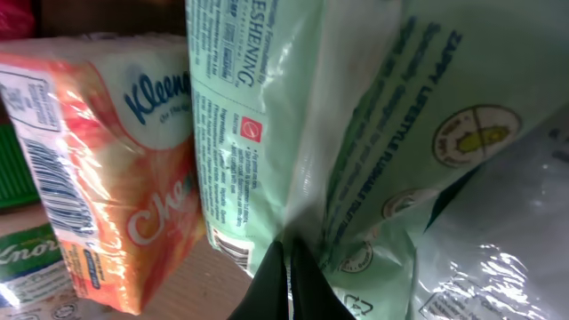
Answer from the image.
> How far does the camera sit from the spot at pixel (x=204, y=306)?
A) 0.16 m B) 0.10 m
A
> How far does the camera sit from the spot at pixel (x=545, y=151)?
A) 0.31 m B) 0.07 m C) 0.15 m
B
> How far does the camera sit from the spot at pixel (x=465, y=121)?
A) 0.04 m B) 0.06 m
B
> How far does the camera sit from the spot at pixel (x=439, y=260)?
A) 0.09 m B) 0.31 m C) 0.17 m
A
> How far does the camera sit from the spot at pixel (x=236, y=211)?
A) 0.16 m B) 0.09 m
B
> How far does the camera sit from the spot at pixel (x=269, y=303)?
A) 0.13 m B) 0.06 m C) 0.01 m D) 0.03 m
B
